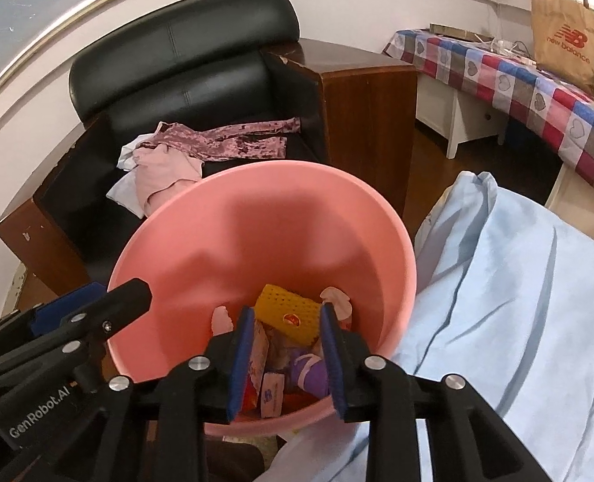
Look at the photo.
Query: how much deeper in the frame is point (x=307, y=137) than point (x=428, y=300)
A rough figure will do. Reply in plain English.
Result: Roughly 38 cm farther from the camera.
Query: Would point (x=512, y=256) be farther from the viewpoint than point (x=424, y=187)? Write 1 for yes and 0 for no.
Result: 0
Query: How far away from the viewer does point (x=351, y=206) sit? A rough figure will do. Reply in plain English.
Result: Estimated at 23 cm.
Query: What's the straight distance from point (x=424, y=187) over to point (x=351, y=206)? A rough figure will do. Reply in plain English.
Result: They're about 88 cm apart.
